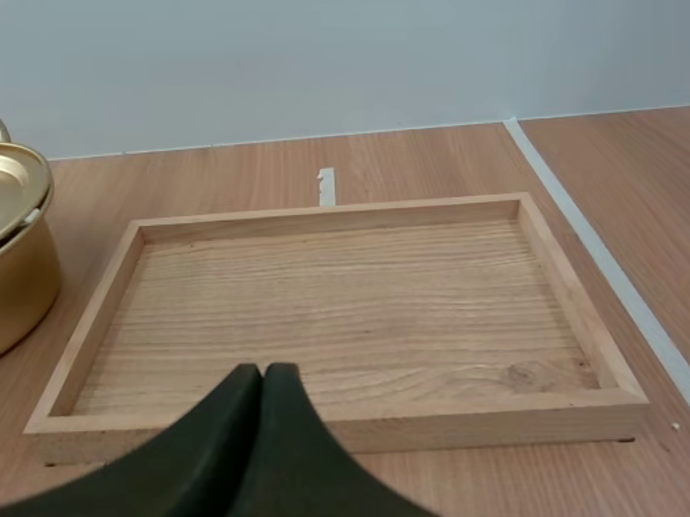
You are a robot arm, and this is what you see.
Q1. At what distance from the camera does the spot at pixel (306, 329) appear (cm)? Leave out the unit.
A1. 28.2

Q2. In this image, is the spot at pixel (19, 182) over 10 centimeters away from the camera?
A2. Yes.

Q3. Which is closer to the camera if you compare the spot at pixel (95, 408) and the spot at pixel (543, 140)?
A3. spot at pixel (95, 408)

Q4. Please report the distance between the lens and the spot at pixel (166, 366). Give it in cm. Leave out the unit.
A4. 26.7

Q5. What depth does the camera see the spot at pixel (478, 395) at (cm)? Leave out the unit.
A5. 24.5

Q6. How far is the spot at pixel (95, 408) to the spot at pixel (306, 329) (cm)? Leave out the unit.
A6. 11.0

